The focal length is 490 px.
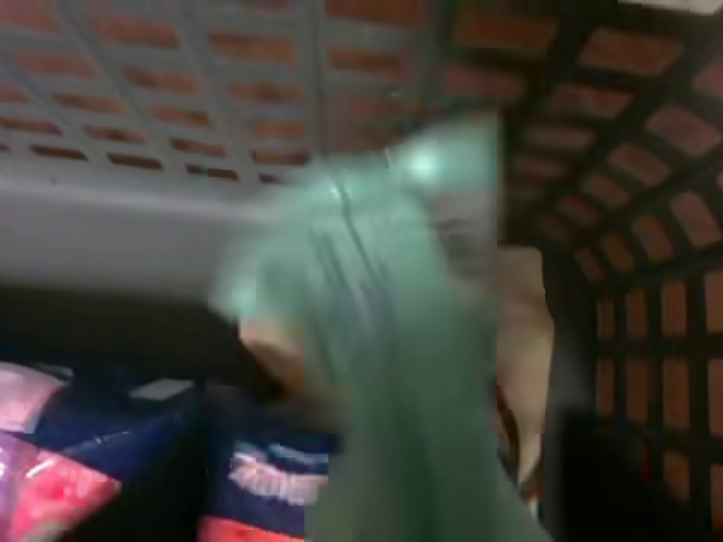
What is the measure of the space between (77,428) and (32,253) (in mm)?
115

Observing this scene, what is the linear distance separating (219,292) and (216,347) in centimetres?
2.8

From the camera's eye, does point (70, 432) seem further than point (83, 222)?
No

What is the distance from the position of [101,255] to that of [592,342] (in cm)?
25.5

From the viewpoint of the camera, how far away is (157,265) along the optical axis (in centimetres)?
26.5

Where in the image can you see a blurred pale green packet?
[401,331]

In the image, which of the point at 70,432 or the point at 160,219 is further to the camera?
the point at 160,219

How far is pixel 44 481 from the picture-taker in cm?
18.9

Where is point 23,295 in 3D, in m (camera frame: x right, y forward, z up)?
(-0.173, 0.262, -0.013)

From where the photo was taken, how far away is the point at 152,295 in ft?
0.862

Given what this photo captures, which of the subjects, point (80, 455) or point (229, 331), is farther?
point (229, 331)

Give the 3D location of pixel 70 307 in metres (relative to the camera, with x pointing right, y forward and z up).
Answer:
(-0.149, 0.262, -0.019)

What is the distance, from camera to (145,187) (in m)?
0.265

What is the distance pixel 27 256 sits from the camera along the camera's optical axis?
26.4cm

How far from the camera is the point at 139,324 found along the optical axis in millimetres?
261

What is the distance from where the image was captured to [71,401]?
202 millimetres

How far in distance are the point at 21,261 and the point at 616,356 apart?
29.8 centimetres

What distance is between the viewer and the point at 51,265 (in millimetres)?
264
